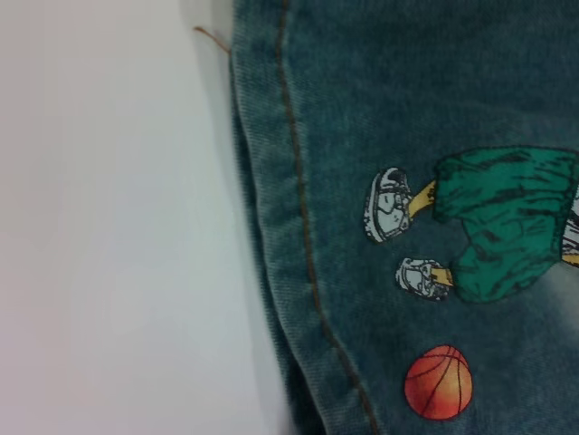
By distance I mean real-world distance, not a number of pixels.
<question>how far away is point (x=538, y=391) from point (x=573, y=110)</question>
<answer>4.2 inches</answer>
<question>Is the camera closer to point (x=538, y=391) than to point (x=52, y=192)? Yes or no?</question>
<answer>No</answer>
<question>For my depth test, please say which of point (x=332, y=34) and point (x=573, y=110) is the farther object.</question>
<answer>Point (x=573, y=110)</answer>
<question>Now find how far point (x=507, y=325) is from point (x=52, y=192).</question>
<answer>6.5 inches</answer>
<question>In this picture, how far from the camera is point (x=151, y=14)?</question>
<answer>6.3 inches</answer>
<question>camera to point (x=424, y=387) distance pls</question>
<answer>7.6 inches</answer>
